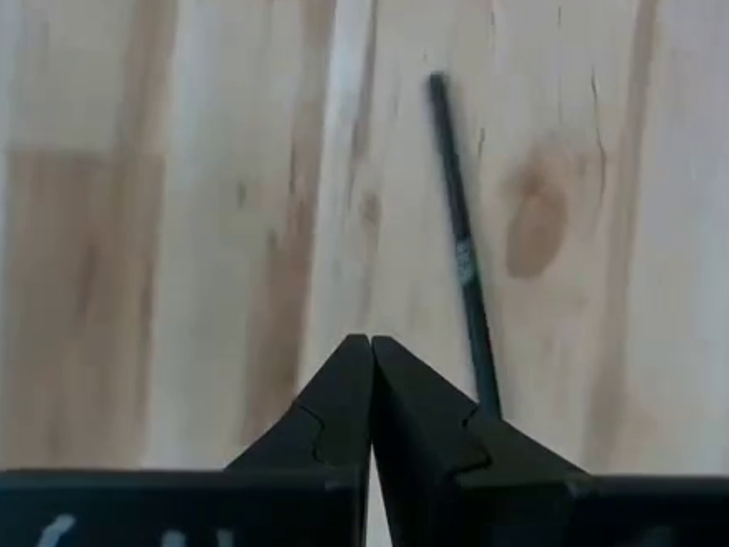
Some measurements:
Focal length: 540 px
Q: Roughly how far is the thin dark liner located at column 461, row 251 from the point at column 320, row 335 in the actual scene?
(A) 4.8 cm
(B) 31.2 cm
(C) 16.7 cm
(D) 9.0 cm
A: A
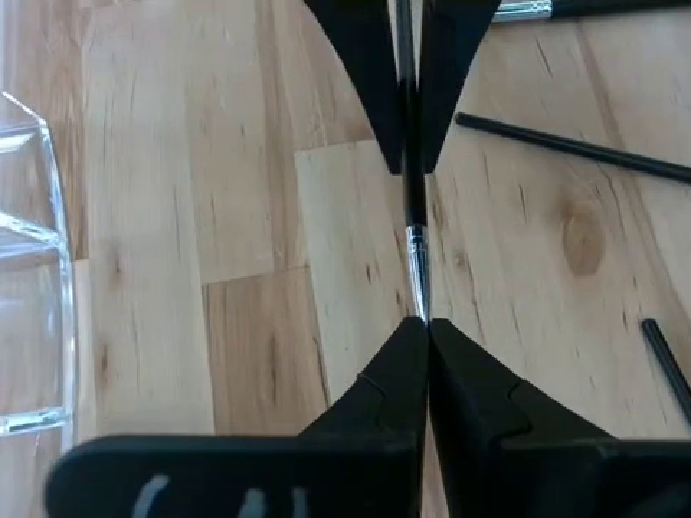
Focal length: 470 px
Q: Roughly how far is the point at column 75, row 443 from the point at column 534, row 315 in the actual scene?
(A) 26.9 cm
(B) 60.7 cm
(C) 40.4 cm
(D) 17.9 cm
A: D
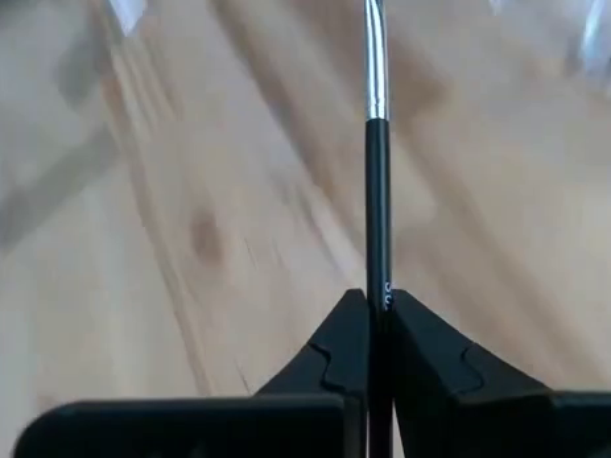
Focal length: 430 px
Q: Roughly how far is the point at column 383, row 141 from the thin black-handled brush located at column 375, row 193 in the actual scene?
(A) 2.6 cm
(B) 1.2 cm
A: B
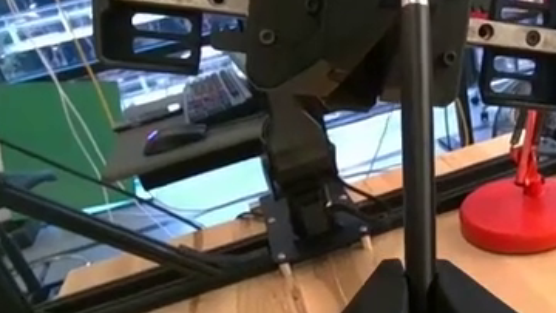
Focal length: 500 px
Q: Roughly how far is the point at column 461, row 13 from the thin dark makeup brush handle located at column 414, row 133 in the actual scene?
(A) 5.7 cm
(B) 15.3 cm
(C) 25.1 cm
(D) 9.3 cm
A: D
